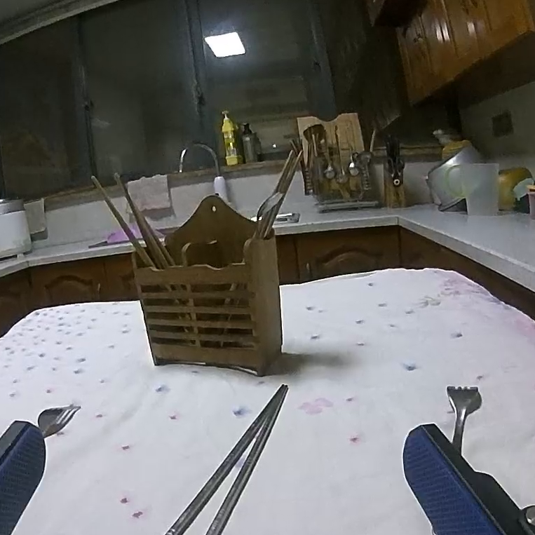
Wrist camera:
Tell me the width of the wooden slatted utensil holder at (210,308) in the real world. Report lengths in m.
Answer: 0.157 m
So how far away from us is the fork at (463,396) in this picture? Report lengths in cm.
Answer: 31.5 cm
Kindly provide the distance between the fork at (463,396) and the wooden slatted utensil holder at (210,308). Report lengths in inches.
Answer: 10.3 in
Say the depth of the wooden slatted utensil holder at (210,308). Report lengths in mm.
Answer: 448 mm
